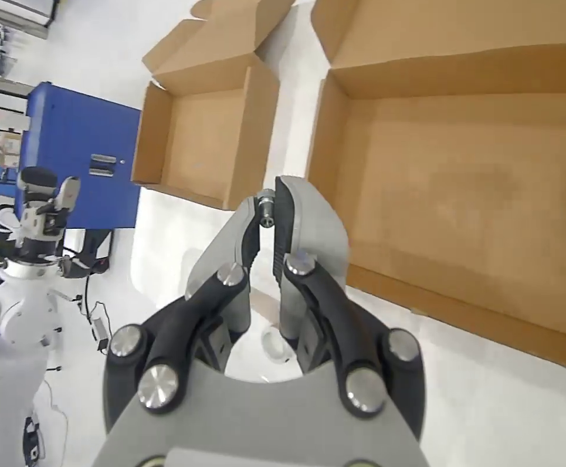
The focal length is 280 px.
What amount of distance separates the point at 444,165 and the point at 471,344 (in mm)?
176

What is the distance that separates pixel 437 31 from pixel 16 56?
6.661 m

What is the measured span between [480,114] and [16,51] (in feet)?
21.994

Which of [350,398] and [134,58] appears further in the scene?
[134,58]

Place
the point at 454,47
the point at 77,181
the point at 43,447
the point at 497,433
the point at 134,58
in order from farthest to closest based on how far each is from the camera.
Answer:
1. the point at 43,447
2. the point at 134,58
3. the point at 77,181
4. the point at 497,433
5. the point at 454,47

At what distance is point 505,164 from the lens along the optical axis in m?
0.264

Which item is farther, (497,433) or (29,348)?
(29,348)

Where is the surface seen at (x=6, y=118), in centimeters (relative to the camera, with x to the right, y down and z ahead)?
(-128.1, -52.1, 108.2)

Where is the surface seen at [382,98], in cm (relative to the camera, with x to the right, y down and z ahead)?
(12.0, -15.9, 32.2)

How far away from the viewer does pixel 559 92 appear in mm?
235

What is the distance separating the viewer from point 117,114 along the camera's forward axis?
1.261 m

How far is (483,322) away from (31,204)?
0.609 meters

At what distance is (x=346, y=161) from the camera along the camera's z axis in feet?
1.150

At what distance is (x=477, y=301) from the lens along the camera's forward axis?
28.2cm

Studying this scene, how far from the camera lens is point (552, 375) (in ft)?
0.837

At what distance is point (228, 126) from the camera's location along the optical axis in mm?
481

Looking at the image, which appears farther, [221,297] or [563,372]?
[563,372]

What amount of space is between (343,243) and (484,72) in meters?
0.250

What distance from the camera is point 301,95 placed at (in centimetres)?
39.3

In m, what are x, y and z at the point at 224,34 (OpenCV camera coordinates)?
(-0.096, -0.353, 0.449)

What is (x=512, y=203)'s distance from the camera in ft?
0.862

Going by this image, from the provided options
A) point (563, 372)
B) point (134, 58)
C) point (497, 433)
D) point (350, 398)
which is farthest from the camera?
point (134, 58)

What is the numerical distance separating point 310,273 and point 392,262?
0.861 feet
